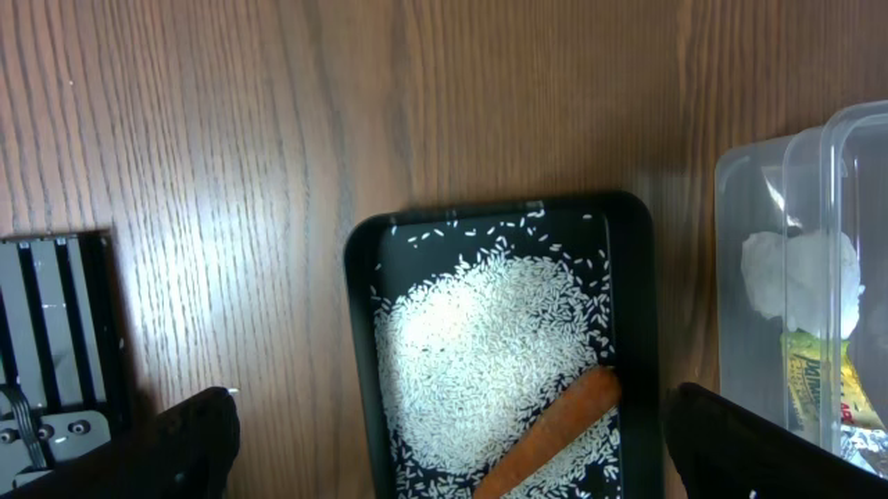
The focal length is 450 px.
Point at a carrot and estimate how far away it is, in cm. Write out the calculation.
Location: (590, 395)
Opposite edges: (534, 424), (558, 453)
Size in the image = √((558 − 534)² + (453 − 424)²) = 38 px
Physical size ≈ 2.4 cm
Depth = focal length × physical size / size in the image = 450 × 2.4 / 38 = 28.4 cm
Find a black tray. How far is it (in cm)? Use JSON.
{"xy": [620, 233], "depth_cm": 30.5}
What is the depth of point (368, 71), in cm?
28.5
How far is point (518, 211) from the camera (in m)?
0.303
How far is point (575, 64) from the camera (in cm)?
29.9
